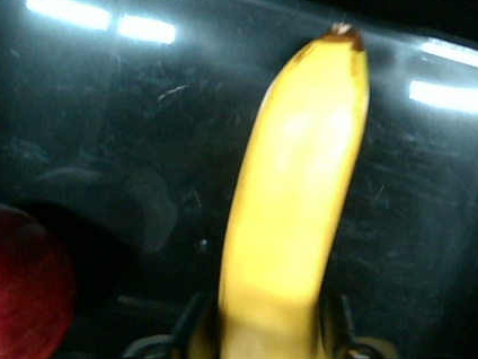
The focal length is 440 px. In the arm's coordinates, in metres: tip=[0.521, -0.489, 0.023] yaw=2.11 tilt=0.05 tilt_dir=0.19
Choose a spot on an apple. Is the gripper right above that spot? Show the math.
Apple: pixel (2, 273)
Going straight down, the gripper lands at: (268, 333)
Offset right in the picture ≈ -0.079 m
Offset up in the picture ≈ 0.035 m
Picture right, in the arm's axes = (cos(yaw), sin(yaw)) = (cos(2.11), sin(2.11)) = (-0.513, 0.858)
Picture up, in the arm's axes = (-sin(yaw), cos(yaw)) = (-0.858, -0.513)
Move = offset right · picture right + offset up · picture up = -0.079 · (-0.513, 0.858) + 0.035 · (-0.858, -0.513) = (0.010, -0.086) m
New position = tip + move = (0.521, -0.489) + (0.010, -0.086) = (0.531, -0.575) m
Length of the move = √(0.010² + (-0.086)²) = 0.087 m
Lined up (within 0.02 m)? 0.087 ≥ 0.02, so no
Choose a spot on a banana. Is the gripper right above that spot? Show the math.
Banana: pixel (293, 183)
Going straight down, the gripper lands at: (268, 333)
Offset right in the picture ≈ 0.012 m
Offset up in the picture ≈ 0.061 m
Picture right, in the arm's axes = (cos(yaw), sin(yaw)) = (cos(2.11), sin(2.11)) = (-0.513, 0.858)
Picture up, in the arm's axes = (-sin(yaw), cos(yaw)) = (-0.858, -0.513)
Move = offset right · picture right + offset up · picture up = 0.012 · (-0.513, 0.858) + 0.061 · (-0.858, -0.513) = (-0.058, -0.021) m
New position = tip + move = (0.521, -0.489) + (-0.058, -0.021) = (0.463, -0.510) m
Length of the move = √((-0.058)² + (-0.021)²) = 0.062 m
Lined up (within 0.02 m)? 0.062 ≥ 0.02, so no
